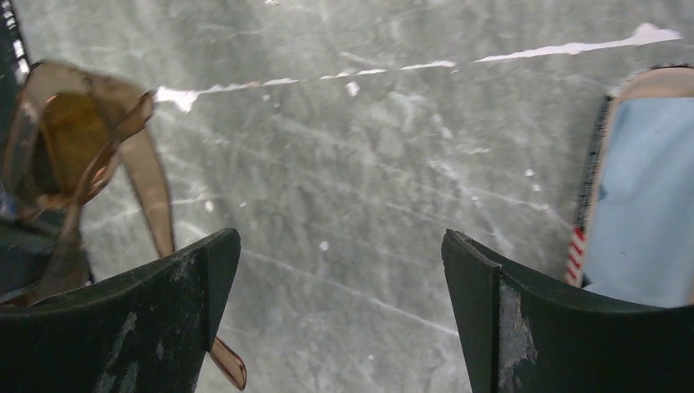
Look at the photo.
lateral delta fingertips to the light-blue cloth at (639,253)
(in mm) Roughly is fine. Right by 170 mm
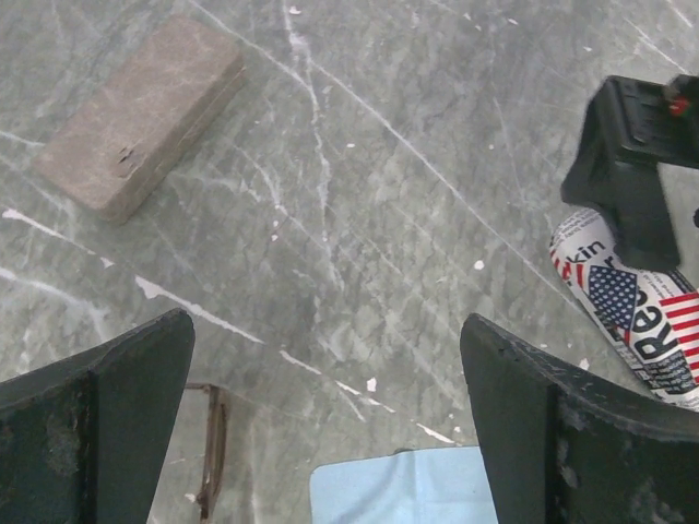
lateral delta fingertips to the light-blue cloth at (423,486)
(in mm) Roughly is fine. Right by 55 mm
